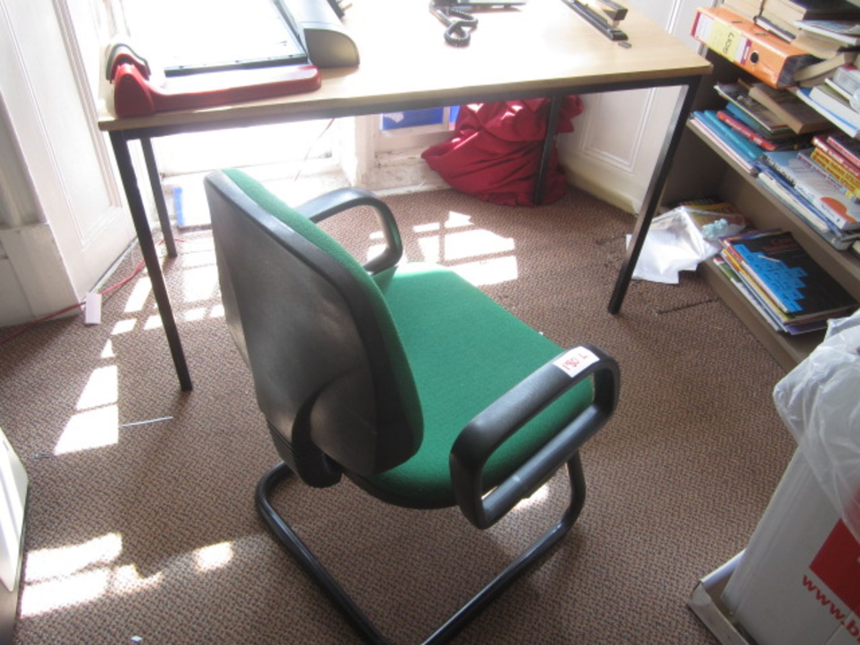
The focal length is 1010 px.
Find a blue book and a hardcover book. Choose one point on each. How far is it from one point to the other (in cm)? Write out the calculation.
Blue book: pixel (730, 136), depth: about 243.8 cm
Hardcover book: pixel (789, 109), depth: about 228.8 cm
Offset in the image plane: about 9.5 cm
Depth offset = 243.8 - 228.8 = 15.0 cm
Straight-line distance = sqrt(offset in the image plane^2 + depth offset^2) = sqrt(9.5^2 + 15.0^2) = 17.8 cm
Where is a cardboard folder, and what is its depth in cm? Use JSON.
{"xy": [749, 45], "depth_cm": 225.7}
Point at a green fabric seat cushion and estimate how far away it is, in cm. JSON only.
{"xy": [462, 377], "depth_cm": 177.6}
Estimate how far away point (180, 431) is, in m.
2.225
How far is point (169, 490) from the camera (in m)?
2.110
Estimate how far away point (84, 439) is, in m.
2.193
